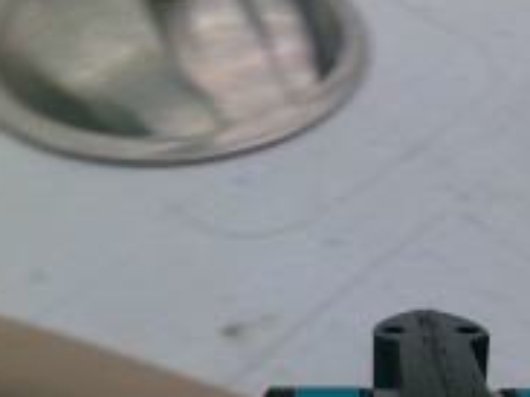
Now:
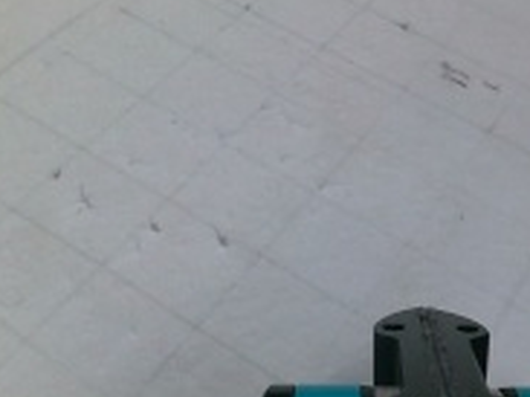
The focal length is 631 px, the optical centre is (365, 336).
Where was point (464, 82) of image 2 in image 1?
out of view
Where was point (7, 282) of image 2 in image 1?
out of view
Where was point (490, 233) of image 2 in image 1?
out of view
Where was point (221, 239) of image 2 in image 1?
out of view
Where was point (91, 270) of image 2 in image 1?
out of view
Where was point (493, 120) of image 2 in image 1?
out of view
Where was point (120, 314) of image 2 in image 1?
out of view
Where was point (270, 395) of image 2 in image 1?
on the gripper
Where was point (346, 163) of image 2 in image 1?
out of view
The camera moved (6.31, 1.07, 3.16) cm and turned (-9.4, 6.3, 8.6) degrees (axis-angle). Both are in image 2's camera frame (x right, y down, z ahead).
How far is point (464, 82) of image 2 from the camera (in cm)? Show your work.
In image 1: out of view, so can't triangulate
Depth by eye ≈ 15.5 cm
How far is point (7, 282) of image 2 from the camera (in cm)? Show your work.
In image 1: out of view, so can't triangulate
Depth by eye ≈ 11.9 cm
